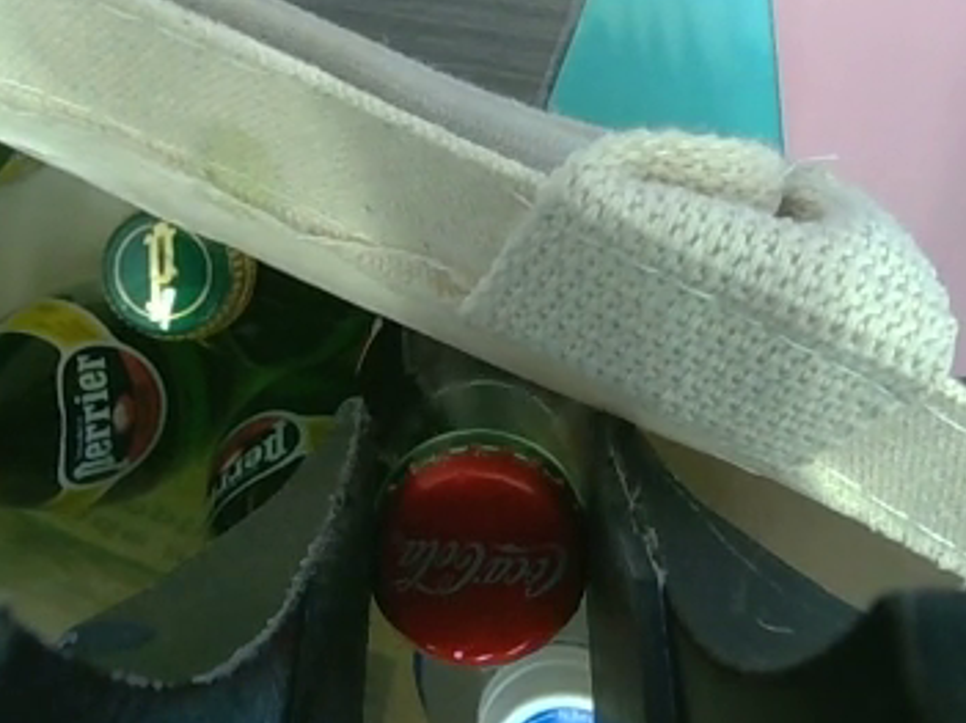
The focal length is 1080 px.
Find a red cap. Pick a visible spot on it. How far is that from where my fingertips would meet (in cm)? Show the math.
Where the fingertips would meet: pixel (492, 429), depth ≈ 14.9 cm
Red cap: pixel (480, 540), depth ≈ 12.9 cm
Ahead = object depth - fingertip depth = 12.9 - 14.9 = -2.0 cm
Right of the fingertips ≈ -0.1 cm
Down from the fingertips ≈ 1.1 cm
Straight-line distance = √(ahead² + right² + down²) = √((-2.0)² + (-0.1)² + 1.1²) = 2.3 cm
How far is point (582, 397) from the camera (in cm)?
12.1
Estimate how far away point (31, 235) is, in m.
0.39
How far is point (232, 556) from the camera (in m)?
0.09
